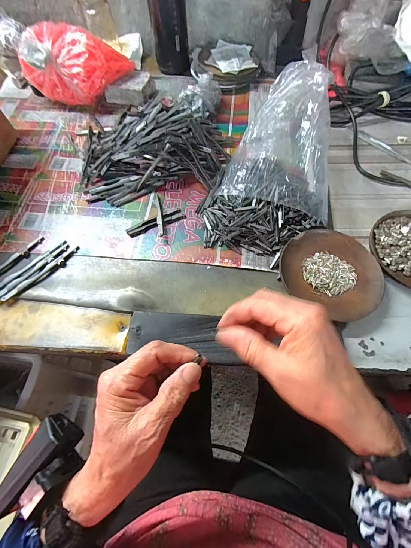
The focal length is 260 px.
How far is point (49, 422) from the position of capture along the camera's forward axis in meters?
0.214

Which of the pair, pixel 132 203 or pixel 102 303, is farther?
pixel 132 203

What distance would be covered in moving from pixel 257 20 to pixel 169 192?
417 millimetres

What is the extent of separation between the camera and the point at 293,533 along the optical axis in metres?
0.276

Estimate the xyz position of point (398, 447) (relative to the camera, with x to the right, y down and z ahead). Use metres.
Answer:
(0.128, 0.115, 0.174)

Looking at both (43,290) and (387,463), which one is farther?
(43,290)

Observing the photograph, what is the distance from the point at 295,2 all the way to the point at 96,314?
59.7 cm

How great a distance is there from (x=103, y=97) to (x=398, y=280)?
1.826 ft

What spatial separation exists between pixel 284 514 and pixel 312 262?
0.296m

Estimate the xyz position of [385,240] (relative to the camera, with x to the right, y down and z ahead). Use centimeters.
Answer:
(22.2, -4.1, 32.4)

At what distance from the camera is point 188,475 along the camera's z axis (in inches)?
13.91

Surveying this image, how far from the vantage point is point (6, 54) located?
1.693 ft

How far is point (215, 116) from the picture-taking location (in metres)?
0.454

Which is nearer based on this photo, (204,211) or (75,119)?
(204,211)

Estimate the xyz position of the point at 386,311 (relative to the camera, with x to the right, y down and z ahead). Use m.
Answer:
(0.206, 0.043, 0.298)

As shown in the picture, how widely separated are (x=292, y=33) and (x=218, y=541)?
29.61 inches

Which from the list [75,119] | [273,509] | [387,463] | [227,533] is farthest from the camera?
[75,119]

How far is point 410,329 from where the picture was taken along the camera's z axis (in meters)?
0.291

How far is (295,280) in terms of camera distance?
30.4 cm

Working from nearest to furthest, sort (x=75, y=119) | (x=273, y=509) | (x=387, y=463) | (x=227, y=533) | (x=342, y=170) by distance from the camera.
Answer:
(x=387, y=463)
(x=227, y=533)
(x=273, y=509)
(x=342, y=170)
(x=75, y=119)

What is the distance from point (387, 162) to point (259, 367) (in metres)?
0.407

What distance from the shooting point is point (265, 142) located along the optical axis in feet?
1.161

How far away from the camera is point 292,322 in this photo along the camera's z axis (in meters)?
0.183
